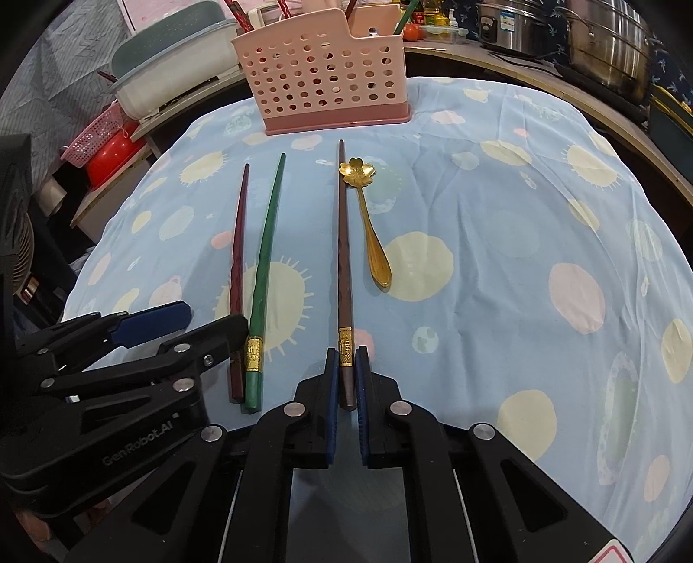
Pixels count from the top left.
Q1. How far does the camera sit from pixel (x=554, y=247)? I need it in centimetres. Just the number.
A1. 13.7

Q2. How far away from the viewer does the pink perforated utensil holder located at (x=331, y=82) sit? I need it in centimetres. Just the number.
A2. 22.3

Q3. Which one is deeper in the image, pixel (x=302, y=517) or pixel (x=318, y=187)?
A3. pixel (x=318, y=187)

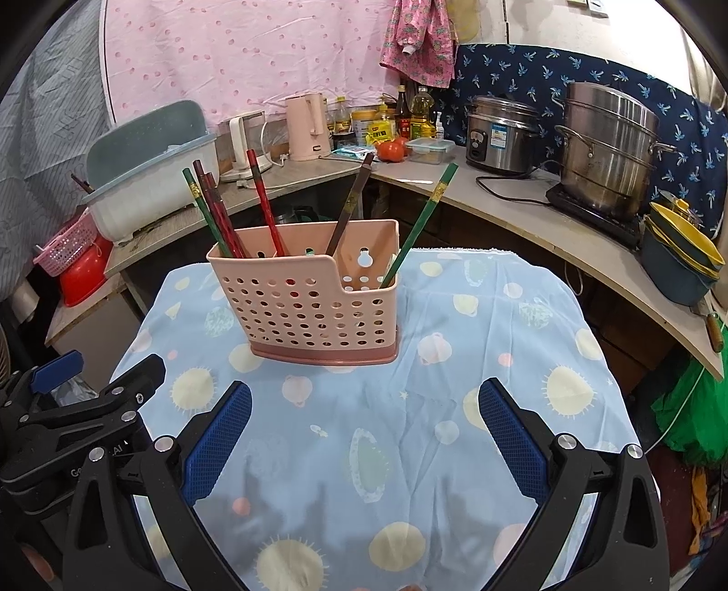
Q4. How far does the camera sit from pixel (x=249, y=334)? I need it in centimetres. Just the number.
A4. 32.1

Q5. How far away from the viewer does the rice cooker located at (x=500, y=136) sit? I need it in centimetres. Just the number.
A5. 68.1

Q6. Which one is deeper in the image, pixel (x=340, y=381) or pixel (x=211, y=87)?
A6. pixel (x=211, y=87)

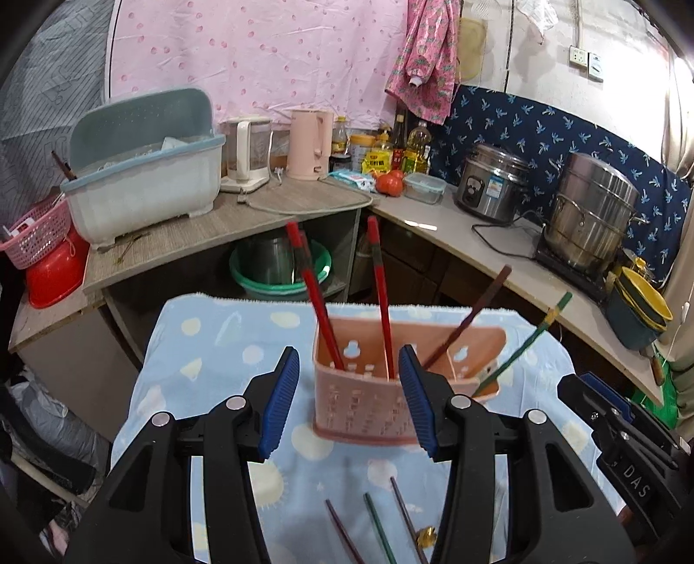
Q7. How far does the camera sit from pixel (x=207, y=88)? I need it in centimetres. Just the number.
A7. 54.1

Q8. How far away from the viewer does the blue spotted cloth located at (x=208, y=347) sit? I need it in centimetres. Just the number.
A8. 33.7

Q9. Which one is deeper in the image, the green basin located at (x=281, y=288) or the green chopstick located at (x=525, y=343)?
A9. green basin

